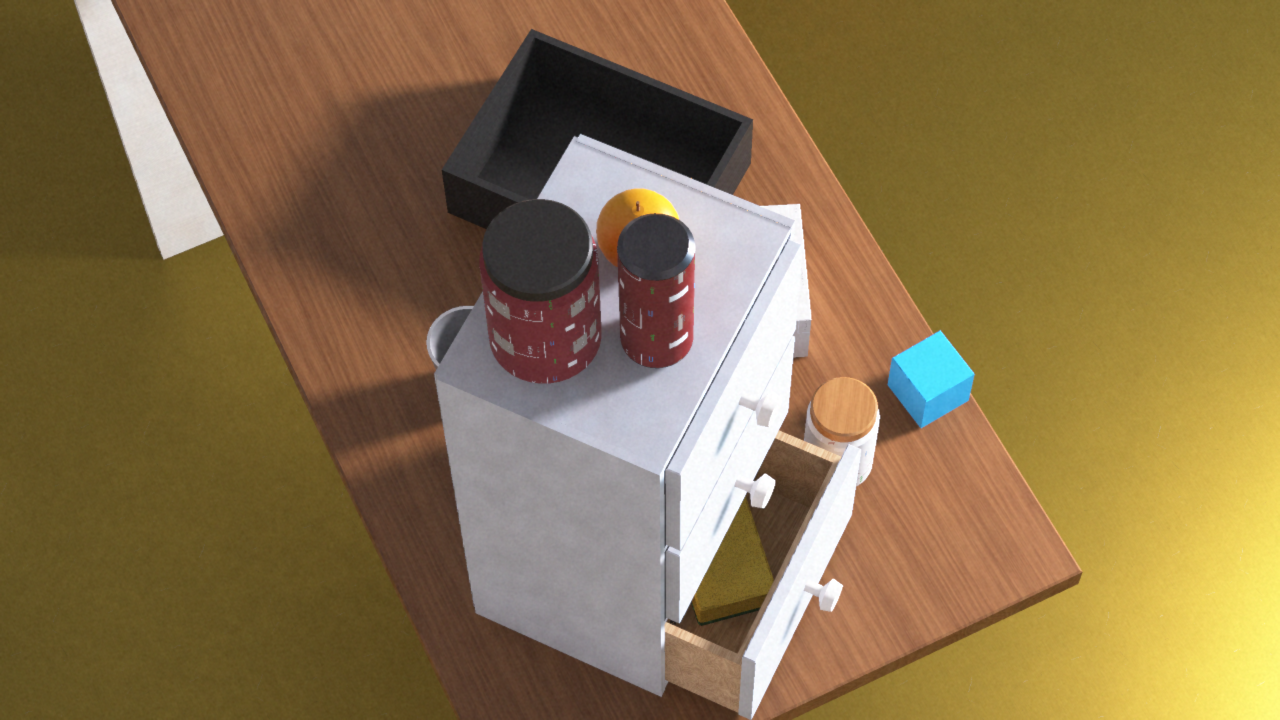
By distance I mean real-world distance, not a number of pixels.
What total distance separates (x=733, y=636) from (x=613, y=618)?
6.24 inches

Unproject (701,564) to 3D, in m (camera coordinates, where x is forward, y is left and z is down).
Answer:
(2.036, -0.049, 0.163)

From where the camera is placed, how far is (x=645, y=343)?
1.805 metres

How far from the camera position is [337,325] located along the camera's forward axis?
235.5 cm

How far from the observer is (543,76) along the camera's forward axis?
97.13 inches

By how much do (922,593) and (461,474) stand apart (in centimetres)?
47.5

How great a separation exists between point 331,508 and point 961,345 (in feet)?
2.796

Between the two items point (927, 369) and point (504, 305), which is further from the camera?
point (927, 369)

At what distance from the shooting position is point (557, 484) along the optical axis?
1.896m

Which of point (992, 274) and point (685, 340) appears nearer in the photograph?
point (685, 340)

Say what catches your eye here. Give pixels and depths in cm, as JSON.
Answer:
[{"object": "can", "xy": [656, 289], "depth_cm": 173.6}]

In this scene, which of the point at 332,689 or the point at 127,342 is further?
the point at 127,342

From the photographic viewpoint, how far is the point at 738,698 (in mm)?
2135

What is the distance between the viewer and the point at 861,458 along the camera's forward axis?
2217 mm

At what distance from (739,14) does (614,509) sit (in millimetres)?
1854

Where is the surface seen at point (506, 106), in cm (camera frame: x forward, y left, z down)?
(242.1, 12.7, -24.0)

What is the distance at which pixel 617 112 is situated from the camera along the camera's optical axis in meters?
2.458

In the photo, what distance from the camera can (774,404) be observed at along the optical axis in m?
1.895
